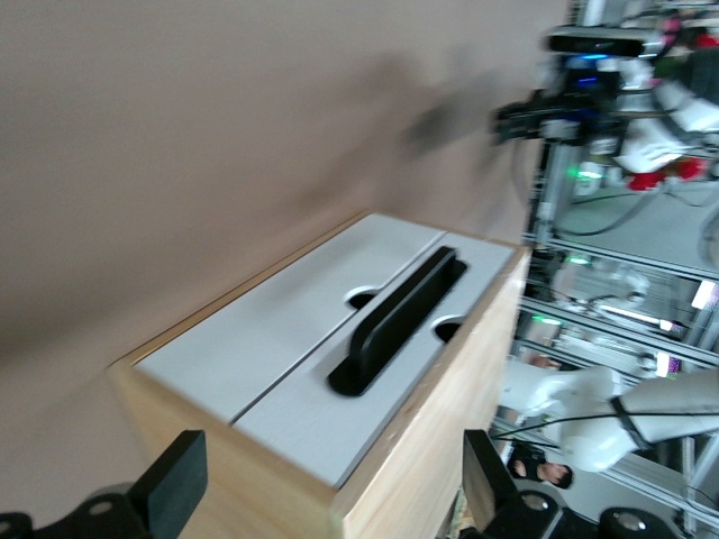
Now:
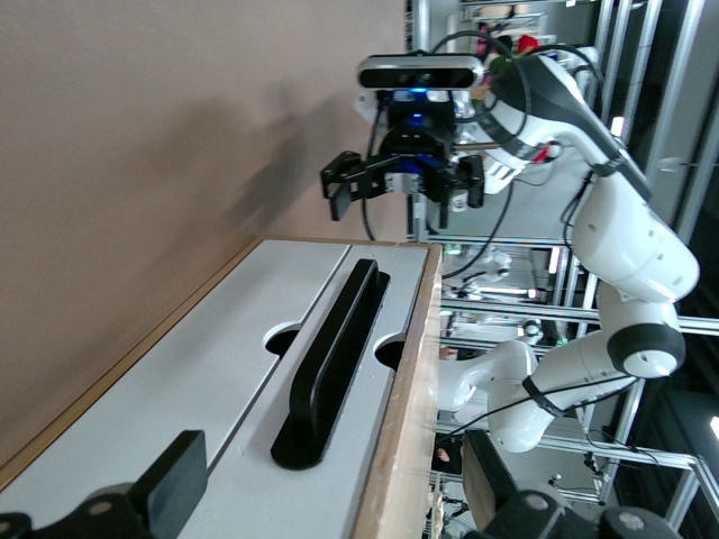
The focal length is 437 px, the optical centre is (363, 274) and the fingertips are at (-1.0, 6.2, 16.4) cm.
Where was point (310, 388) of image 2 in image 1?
[364, 338]
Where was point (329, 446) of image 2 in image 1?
[371, 387]
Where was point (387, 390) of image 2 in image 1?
[432, 358]
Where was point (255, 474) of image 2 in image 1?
[313, 390]
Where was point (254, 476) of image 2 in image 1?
[311, 391]
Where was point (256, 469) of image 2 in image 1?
[314, 387]
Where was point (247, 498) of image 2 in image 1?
[302, 404]
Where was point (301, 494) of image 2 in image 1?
[340, 414]
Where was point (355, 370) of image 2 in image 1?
[411, 336]
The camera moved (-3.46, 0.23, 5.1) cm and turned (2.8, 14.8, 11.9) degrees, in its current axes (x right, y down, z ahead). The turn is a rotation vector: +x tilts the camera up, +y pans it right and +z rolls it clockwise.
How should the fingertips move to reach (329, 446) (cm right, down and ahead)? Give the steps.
Match in image 1: (371, 387)
Lens distortion: small
With the camera's turn undone = (371, 387) rotated by (-2.8, -14.8, -11.9) degrees = (283, 421)
Shift in x = 283 − 329 = -46 px
Pixels from centre = 283 − 363 = -80 px
Depth = (focal length × move right − pixels from centre × move ahead) ÷ shift = (437 × (-3.46) − (-80) × 5.1) ÷ (-46) = (-1512.02 − (-408)) ÷ (-46) = -1104.02 ÷ (-46) = 24.0 cm
Right of the camera = (x − centre x) × depth ÷ focal length = (329 − 363) × 24.0 ÷ 437 = -1.9 cm
Down from the camera = (y − centre y) × depth ÷ focal length = (446 − 274) × 24.0 ÷ 437 = 9.4 cm
Offset = (right, down, depth) − fingertips = (-1.9, 9.4, 24.0) − (-1.0, 6.2, 16.4) = (-0.9, 3.2, 7.6) cm
Between the fingers? no
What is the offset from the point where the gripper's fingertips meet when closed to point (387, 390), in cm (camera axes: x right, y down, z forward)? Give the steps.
Match in image 1: (432, 358)
Lens distortion: small
With the camera's turn undone = (432, 358) rotated by (-2.8, -14.8, -11.9) degrees = (337, 375)
Shift in x = 337 − 387 = -50 px
Pixels from centre = 337 − 363 = -26 px
Depth = (focal length × move right − pixels from centre × move ahead) ÷ shift = (437 × (-3.46) − (-26) × 5.1) ÷ (-50) = (-1512.02 − (-132.6)) ÷ (-50) = -1379.42 ÷ (-50) = 27.6 cm
Right of the camera = (x − centre x) × depth ÷ focal length = (387 − 363) × 27.6 ÷ 437 = 1.5 cm
Down from the camera = (y − centre y) × depth ÷ focal length = (390 − 274) × 27.6 ÷ 437 = 7.3 cm
Offset = (right, down, depth) − fingertips = (1.5, 7.3, 27.6) − (-1.0, 6.2, 16.4) = (2.5, 1.1, 11.2) cm
Between the fingers? no
